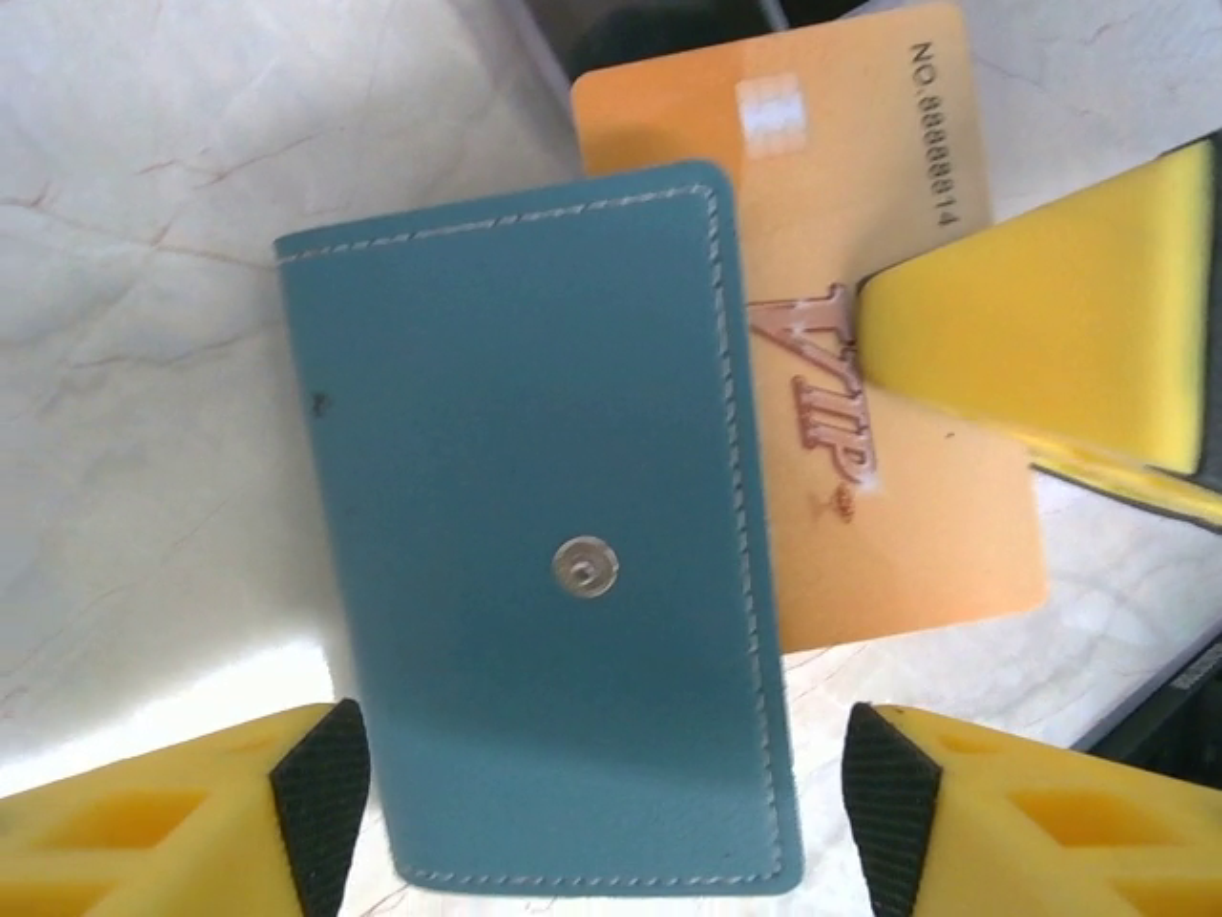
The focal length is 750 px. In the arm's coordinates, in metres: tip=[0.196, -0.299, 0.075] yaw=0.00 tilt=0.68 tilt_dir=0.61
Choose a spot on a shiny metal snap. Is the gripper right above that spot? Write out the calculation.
Shiny metal snap: pixel (583, 568)
Going straight down, the gripper lands at: (595, 737)
Gap right in the picture ≈ -0.001 m
Gap up in the picture ≈ 0.022 m
Picture right, in the arm's axes = (cos(yaw), sin(yaw)) = (cos(0.00), sin(0.00)) = (1.000, 0.000)
Picture up, in the arm's axes = (-sin(yaw), cos(yaw)) = (0.000, 1.000)
Move = gap right * picture right + gap up * picture up = -0.001 * (1.000, 0.000) + 0.022 * (0.000, 1.000) = (-0.001, 0.022) m
Goal = tip + move = (0.196, -0.299) + (-0.001, 0.022) = (0.195, -0.277) m
Length of the move = sqrt((-0.001)^2 + 0.022^2) = 0.022 m
Lined up (within 0.02 m)? 0.022 >= 0.02, so no
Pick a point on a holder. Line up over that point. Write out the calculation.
Holder: pixel (543, 554)
Going straight down, the gripper lands at: (595, 737)
Gap right in the picture ≈ -0.005 m
Gap up in the picture ≈ 0.024 m
Picture right, in the arm's axes = (cos(yaw), sin(yaw)) = (cos(0.00), sin(0.00)) = (1.000, 0.000)
Picture up, in the arm's axes = (-sin(yaw), cos(yaw)) = (0.000, 1.000)
Move = gap right * picture right + gap up * picture up = -0.005 * (1.000, 0.000) + 0.024 * (0.000, 1.000) = (-0.005, 0.024) m
Goal = tip + move = (0.196, -0.299) + (-0.005, 0.024) = (0.191, -0.275) m
Length of the move = sqrt((-0.005)^2 + 0.024^2) = 0.025 m
Lined up before the move (within 0.02 m)? 0.025 >= 0.02, so no
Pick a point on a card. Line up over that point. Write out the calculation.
Card: pixel (841, 190)
Going straight down, the gripper lands at: (595, 737)
Gap right in the picture ≈ 0.035 m
Gap up in the picture ≈ 0.071 m
Picture right, in the arm's axes = (cos(yaw), sin(yaw)) = (cos(0.00), sin(0.00)) = (1.000, 0.000)
Picture up, in the arm's axes = (-sin(yaw), cos(yaw)) = (0.000, 1.000)
Move = gap right * picture right + gap up * picture up = 0.035 * (1.000, 0.000) + 0.071 * (0.000, 1.000) = (0.035, 0.071) m
Goal = tip + move = (0.196, -0.299) + (0.035, 0.071) = (0.231, -0.228) m
Length of the move = sqrt(0.035^2 + 0.071^2) = 0.079 m
Lined up before the move (within 0.02 m)? 0.079 >= 0.02, so no
